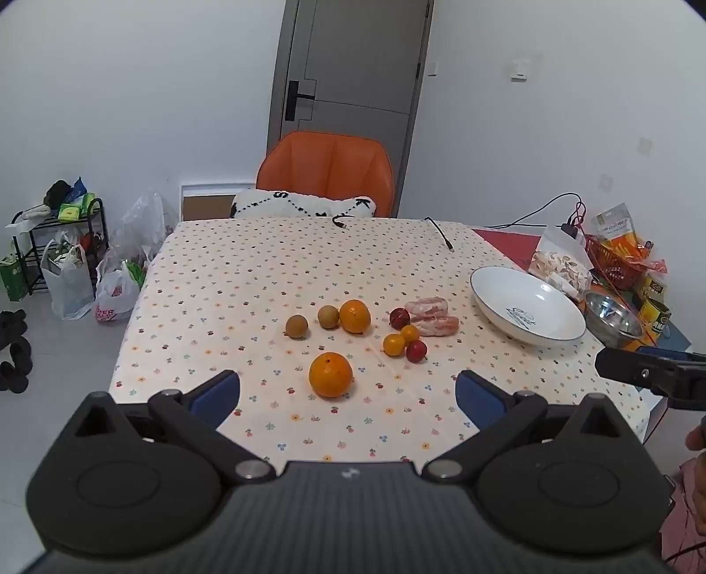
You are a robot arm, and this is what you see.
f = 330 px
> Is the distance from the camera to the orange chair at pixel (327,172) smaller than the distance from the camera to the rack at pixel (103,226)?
yes
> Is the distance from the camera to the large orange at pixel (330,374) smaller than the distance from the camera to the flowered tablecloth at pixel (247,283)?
yes
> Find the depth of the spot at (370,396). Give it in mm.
315
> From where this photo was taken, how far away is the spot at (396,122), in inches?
72.2
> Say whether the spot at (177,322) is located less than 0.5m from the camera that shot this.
yes
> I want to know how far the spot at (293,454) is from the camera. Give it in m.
0.247
